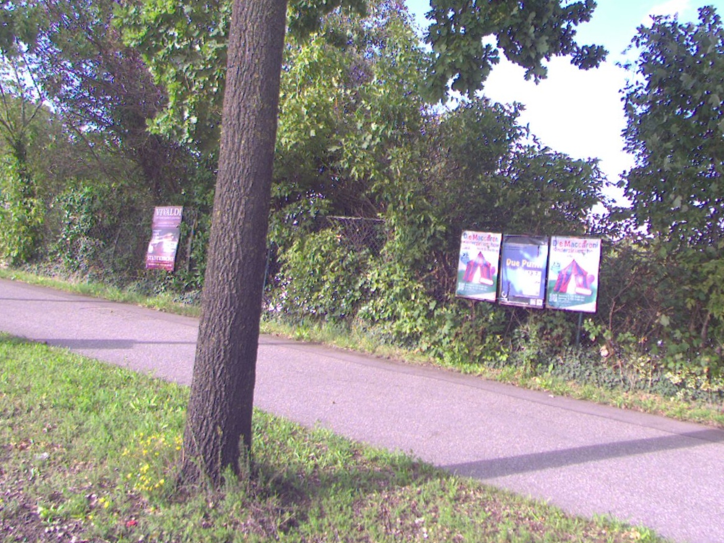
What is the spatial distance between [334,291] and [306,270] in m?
0.51

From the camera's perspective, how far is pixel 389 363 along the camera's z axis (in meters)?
7.90

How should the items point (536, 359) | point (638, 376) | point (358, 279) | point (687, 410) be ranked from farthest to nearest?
point (358, 279) → point (536, 359) → point (638, 376) → point (687, 410)

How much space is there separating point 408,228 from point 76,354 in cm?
431

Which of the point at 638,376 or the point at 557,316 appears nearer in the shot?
the point at 638,376

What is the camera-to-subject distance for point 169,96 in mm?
5917

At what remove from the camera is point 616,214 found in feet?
24.3

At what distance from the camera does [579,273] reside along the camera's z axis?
7.27m

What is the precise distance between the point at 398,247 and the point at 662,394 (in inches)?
152

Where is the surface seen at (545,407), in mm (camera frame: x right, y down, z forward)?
(1890, 1346, 6129)

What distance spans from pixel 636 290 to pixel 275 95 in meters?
5.36

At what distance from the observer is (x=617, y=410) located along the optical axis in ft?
20.4

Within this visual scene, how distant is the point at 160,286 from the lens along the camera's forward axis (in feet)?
38.8

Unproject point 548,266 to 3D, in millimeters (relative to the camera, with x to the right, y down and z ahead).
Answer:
(2314, -66, 7430)

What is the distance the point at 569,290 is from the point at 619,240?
40.9 inches

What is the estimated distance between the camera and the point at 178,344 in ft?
25.9

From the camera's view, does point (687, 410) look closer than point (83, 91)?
Yes

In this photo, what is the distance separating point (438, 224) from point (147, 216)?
22.1 ft

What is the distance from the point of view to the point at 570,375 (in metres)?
7.13

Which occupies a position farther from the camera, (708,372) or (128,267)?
(128,267)

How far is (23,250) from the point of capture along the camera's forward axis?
47.2 feet

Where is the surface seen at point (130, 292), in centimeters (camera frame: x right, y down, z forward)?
(-448, 40, 1220)

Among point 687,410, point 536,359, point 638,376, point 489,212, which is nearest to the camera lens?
point 687,410
